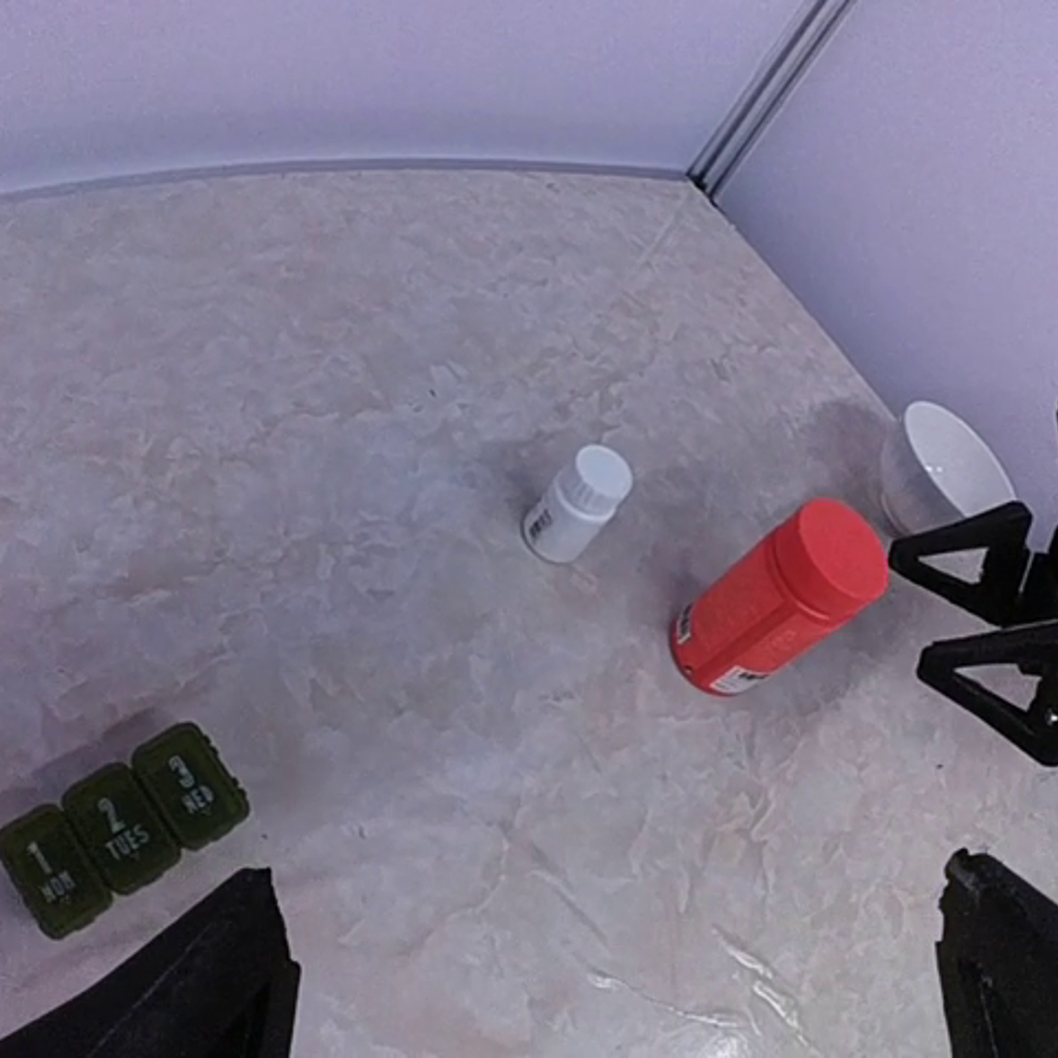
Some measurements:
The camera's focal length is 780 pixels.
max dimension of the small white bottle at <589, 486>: 0.06m
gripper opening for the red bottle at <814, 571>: 0.05m
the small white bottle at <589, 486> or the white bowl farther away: The white bowl
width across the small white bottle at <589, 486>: 0.03m
